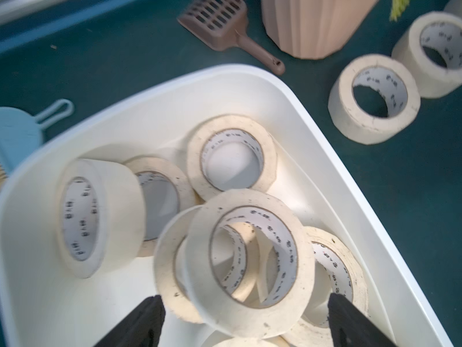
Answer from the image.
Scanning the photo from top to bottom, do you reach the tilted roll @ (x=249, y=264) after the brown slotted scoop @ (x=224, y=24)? yes
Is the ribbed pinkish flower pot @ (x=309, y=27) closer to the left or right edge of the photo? right
